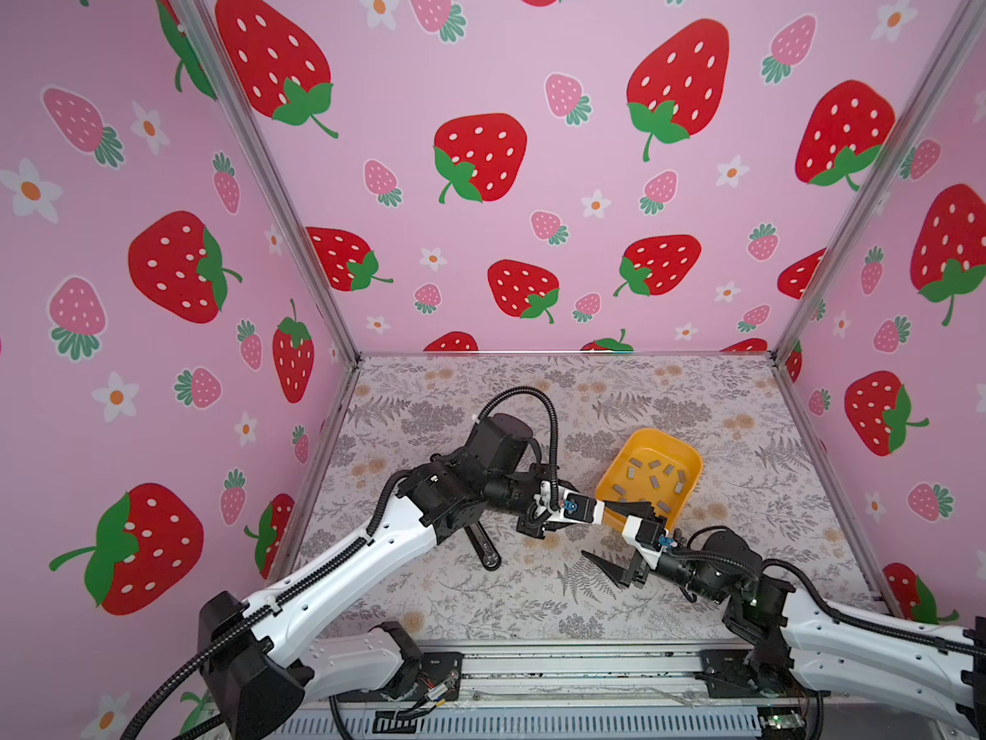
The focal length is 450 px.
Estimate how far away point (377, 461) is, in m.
1.027
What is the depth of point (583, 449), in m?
1.050
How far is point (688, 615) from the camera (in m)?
0.821
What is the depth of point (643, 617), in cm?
82.0
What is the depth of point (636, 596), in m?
0.843
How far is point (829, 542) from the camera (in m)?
0.905
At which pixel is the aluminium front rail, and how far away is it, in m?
(657, 688), 0.747 m
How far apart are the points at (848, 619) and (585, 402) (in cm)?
70.4
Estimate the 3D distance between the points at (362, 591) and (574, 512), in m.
0.248
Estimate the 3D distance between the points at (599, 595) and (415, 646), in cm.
34.0
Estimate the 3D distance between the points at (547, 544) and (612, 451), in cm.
27.0
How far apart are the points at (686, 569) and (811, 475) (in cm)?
55.1
